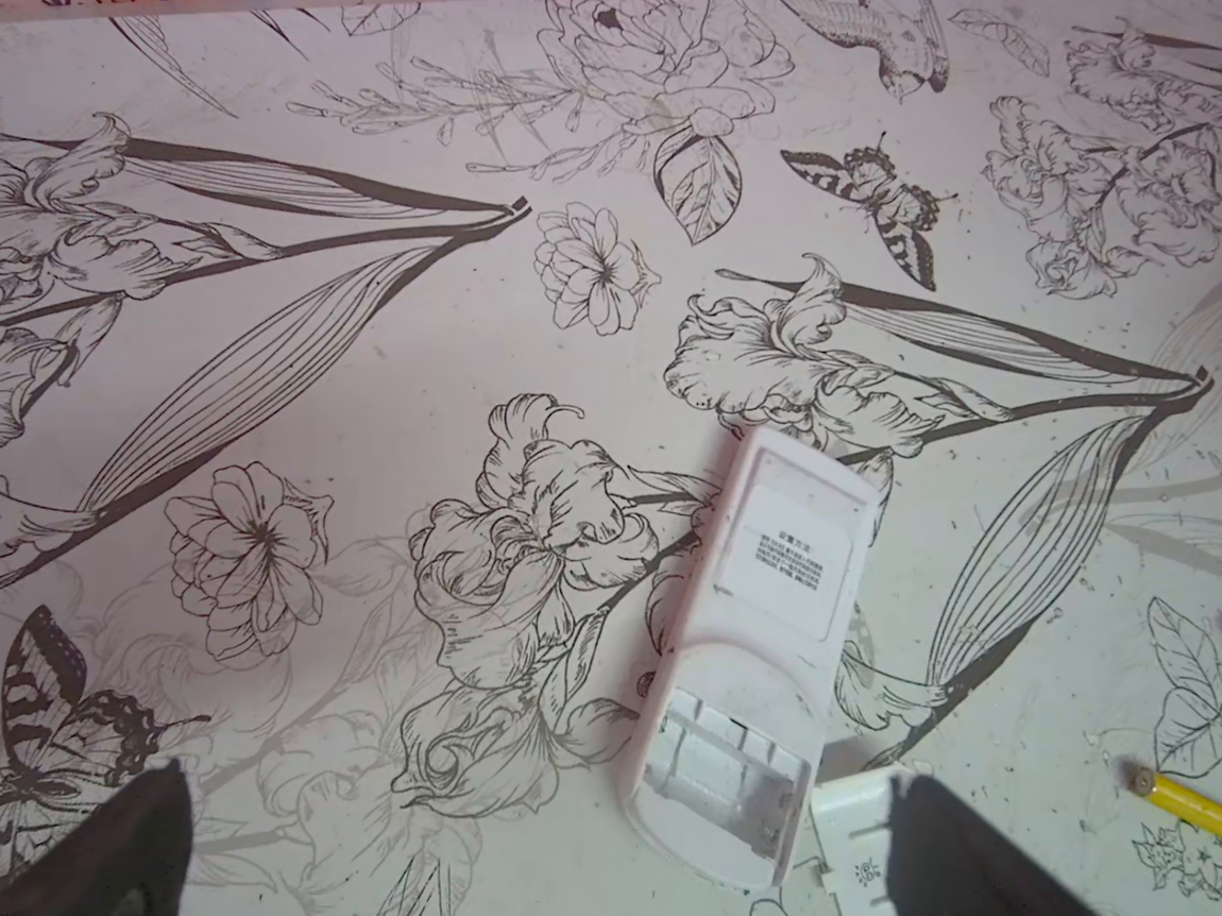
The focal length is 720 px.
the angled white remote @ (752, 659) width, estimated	60 mm.
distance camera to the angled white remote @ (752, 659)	240 mm.
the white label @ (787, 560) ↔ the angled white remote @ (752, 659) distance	38 mm.
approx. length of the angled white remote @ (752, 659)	145 mm.
